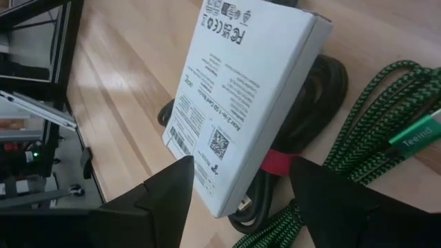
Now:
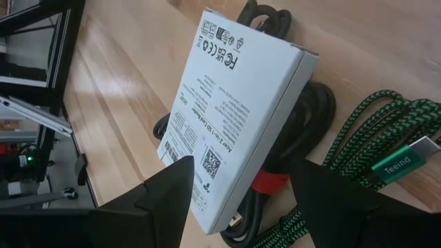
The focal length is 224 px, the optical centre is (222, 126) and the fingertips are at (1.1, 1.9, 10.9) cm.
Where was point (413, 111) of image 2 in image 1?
[434, 79]
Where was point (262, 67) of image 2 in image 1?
[271, 38]
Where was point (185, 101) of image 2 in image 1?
[190, 83]
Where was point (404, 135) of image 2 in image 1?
[424, 105]
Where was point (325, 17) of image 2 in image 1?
out of view
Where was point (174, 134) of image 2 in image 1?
[180, 119]
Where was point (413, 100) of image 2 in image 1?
[433, 68]
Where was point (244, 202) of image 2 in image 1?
[253, 185]
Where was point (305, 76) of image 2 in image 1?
[318, 44]
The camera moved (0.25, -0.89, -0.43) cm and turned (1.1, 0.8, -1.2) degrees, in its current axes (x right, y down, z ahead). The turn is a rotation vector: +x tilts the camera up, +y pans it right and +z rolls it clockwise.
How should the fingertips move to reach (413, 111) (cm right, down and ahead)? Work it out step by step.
Same point in image 1: (434, 79)
Lens distortion: small
Corrected for the turn = (434, 79) rotated by (-1.1, -0.8, 1.2) degrees = (428, 88)
Shift in y = 88 - 111 = -23 px
Pixels from centre = 88 - 126 = -38 px
Depth = (focal length × move down - pixels from centre × move ahead) / shift = (224 × (-0.89) - (-38) × (-0.43)) / (-23) = (-199.36 - 16.34) / (-23) = -215.7 / (-23) = 9.4 cm
Right of the camera = (x - centre x) × depth / focal length = (413 - 222) × 9.4 / 224 = 8.0 cm
Down from the camera = (y - centre y) × depth / focal length = (111 - 126) × 9.4 / 224 = -0.6 cm
From the fingertips = (right, down, depth) - fingertips = (8.0, -0.6, 9.4) - (1.1, 1.9, 10.9) = (6.9, -2.5, -1.5) cm
Between the fingers? no
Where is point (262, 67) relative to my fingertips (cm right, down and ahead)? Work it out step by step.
Same point in image 1: (271, 38)
Lens distortion: small
Corrected for the turn = (271, 38) rotated by (-1.1, -0.8, 1.2) degrees = (269, 44)
Shift in y = 44 - 67 = -23 px
Pixels from centre = 44 - 126 = -82 px
Depth = (focal length × move down - pixels from centre × move ahead) / shift = (224 × (-0.89) - (-82) × (-0.43)) / (-23) = (-199.36 - 35.26) / (-23) = -234.62 / (-23) = 10.2 cm
Right of the camera = (x - centre x) × depth / focal length = (262 - 222) × 10.2 / 224 = 1.8 cm
Down from the camera = (y - centre y) × depth / focal length = (67 - 126) × 10.2 / 224 = -2.7 cm
From the fingertips = (right, down, depth) - fingertips = (1.8, -2.7, 10.2) - (1.1, 1.9, 10.9) = (0.7, -4.6, -0.7) cm
Between the fingers? no
